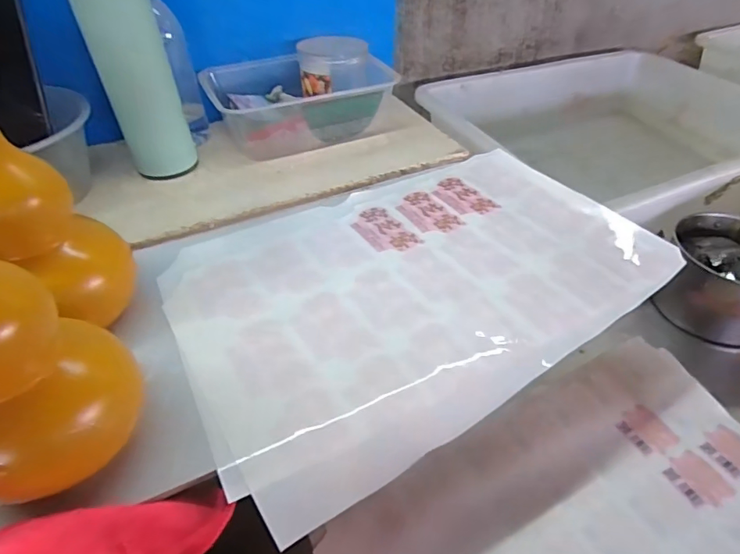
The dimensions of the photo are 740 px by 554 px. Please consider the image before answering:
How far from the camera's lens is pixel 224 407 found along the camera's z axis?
0.318m

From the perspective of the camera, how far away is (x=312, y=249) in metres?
0.430

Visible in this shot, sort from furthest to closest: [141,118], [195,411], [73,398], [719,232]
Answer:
[719,232]
[141,118]
[195,411]
[73,398]

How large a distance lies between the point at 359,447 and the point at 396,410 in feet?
0.111

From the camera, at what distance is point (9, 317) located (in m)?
0.233

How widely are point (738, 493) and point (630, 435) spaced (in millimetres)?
88

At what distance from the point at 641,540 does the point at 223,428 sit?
1.066 ft

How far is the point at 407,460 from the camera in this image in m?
0.300

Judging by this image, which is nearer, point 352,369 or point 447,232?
point 352,369

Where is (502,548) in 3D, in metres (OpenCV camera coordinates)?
(0.101, 0.206, 0.354)

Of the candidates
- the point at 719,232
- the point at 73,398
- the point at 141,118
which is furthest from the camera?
the point at 719,232

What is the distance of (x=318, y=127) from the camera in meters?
0.539

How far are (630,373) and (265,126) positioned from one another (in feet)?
1.508

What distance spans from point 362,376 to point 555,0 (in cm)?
70.7

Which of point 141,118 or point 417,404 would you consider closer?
point 417,404

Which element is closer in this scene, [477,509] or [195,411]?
[195,411]

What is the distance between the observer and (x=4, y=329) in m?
0.230

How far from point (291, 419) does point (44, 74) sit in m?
0.366

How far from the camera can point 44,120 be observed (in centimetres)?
43.2

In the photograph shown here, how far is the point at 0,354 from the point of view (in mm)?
229

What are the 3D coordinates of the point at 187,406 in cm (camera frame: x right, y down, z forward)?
(-11.8, 8.5, 31.6)

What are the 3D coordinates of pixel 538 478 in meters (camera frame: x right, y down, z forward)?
(0.143, 0.170, 0.391)

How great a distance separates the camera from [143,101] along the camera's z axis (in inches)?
18.19
